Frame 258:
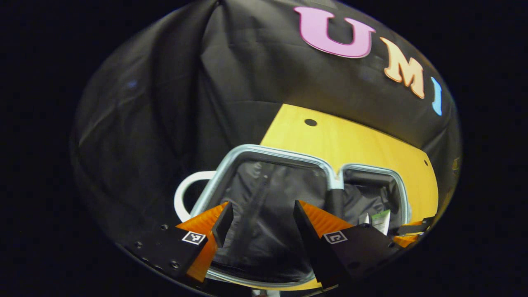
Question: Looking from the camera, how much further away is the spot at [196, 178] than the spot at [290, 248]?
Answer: Something like 72 millimeters.

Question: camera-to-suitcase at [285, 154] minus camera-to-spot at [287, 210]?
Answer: The suitcase at [285, 154] is farther by 50 millimeters.

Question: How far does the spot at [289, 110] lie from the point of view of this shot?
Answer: It's roughly 571 millimeters from the lens.

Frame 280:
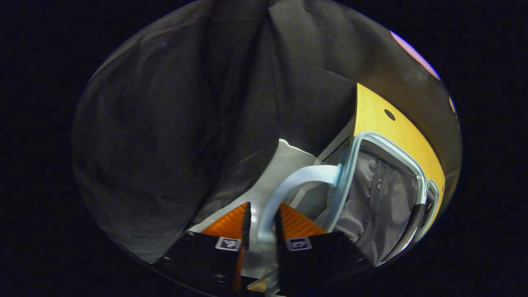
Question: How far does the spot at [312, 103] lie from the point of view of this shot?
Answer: 552 millimeters from the camera.

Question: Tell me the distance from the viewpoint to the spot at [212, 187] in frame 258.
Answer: Roughly 231 millimeters.

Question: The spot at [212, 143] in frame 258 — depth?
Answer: Somewhere near 700 millimeters.

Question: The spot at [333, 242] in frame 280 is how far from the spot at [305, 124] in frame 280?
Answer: 690 millimeters

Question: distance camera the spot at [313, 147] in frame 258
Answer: About 422 millimeters from the camera.

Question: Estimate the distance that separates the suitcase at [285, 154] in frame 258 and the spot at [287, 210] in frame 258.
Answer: Roughly 132 millimeters in a straight line.

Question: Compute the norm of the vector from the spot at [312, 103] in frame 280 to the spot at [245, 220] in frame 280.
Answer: Approximately 606 millimeters.

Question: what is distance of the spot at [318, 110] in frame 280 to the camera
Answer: Maybe 566 millimeters.

